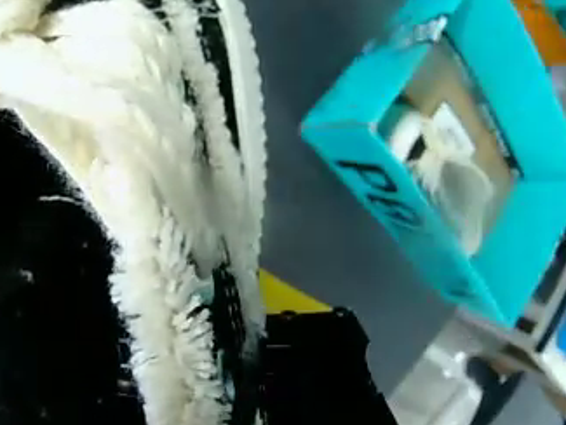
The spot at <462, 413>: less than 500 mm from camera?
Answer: no
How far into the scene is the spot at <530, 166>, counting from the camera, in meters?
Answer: 0.541 m from the camera.
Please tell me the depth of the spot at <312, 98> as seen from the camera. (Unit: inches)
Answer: About 17.3 in.
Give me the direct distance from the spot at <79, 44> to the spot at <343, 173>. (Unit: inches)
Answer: Roughly 15.8 in in a straight line.
